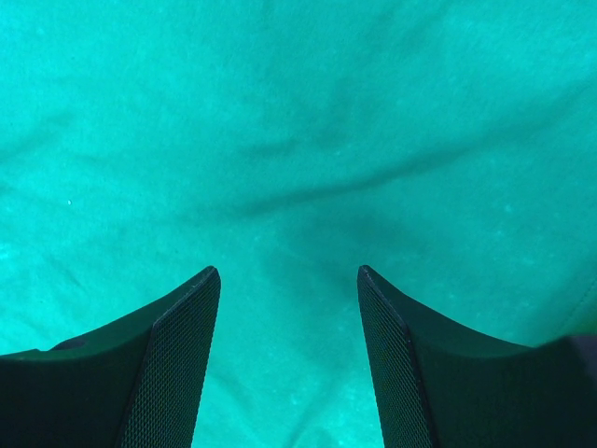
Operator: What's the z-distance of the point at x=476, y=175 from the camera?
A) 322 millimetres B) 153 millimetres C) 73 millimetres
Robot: B)
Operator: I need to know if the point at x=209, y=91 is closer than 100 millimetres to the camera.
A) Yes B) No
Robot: B)
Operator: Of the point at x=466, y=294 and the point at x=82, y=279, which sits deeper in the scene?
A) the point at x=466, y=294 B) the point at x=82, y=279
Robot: B)
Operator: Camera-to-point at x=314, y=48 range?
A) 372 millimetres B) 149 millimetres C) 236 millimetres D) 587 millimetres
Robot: B)
